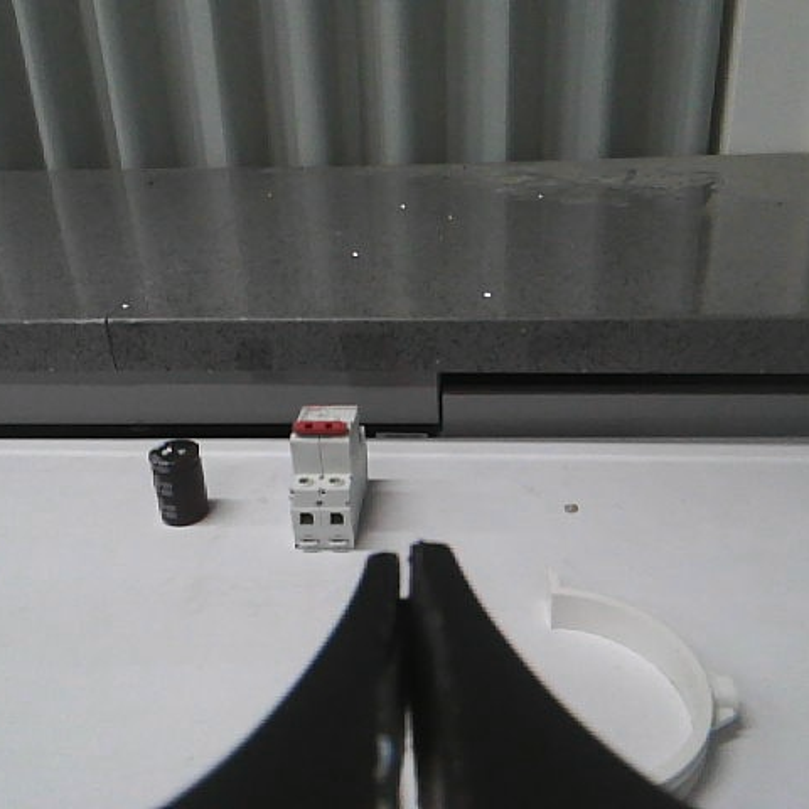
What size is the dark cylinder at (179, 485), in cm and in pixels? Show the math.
Physical size ≈ 5.3 cm
Edge pixels: (171, 440), (187, 525)
Size in pixels = √((187 − 171)² + (525 − 440)²) = 86 px
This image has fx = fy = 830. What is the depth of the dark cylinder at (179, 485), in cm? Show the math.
Distance = focal length × physical size ÷ size in pixels = 830 × 5.3 ÷ 86 = 51.2 cm
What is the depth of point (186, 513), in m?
0.51
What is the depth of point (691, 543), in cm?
47.9
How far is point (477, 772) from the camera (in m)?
0.07
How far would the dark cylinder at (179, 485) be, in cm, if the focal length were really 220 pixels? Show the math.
Distance = focal length × physical size ÷ size in pixels = 220 × 5.3 ÷ 86 = 13.6 cm
